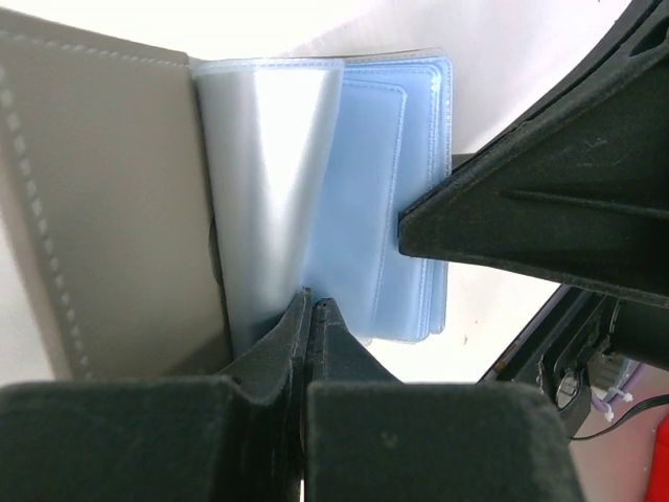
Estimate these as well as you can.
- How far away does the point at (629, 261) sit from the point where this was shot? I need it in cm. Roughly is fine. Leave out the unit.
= 11
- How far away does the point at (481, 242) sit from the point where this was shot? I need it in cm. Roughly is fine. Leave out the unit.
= 13
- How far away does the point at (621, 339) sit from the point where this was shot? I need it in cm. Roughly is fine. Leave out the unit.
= 32
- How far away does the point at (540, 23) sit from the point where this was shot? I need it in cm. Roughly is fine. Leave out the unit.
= 22
